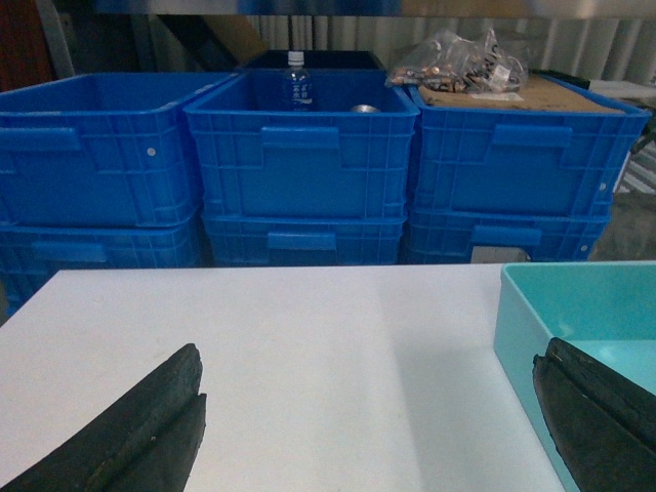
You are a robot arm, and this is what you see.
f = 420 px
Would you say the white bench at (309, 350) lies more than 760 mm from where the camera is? no
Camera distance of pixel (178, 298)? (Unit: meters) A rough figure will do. around 0.54 m
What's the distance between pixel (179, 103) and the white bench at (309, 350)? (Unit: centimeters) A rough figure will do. around 37 cm
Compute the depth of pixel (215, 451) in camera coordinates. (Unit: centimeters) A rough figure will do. around 35 cm
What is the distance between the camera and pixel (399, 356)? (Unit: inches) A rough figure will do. around 18 in
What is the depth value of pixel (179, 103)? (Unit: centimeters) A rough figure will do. around 55 cm
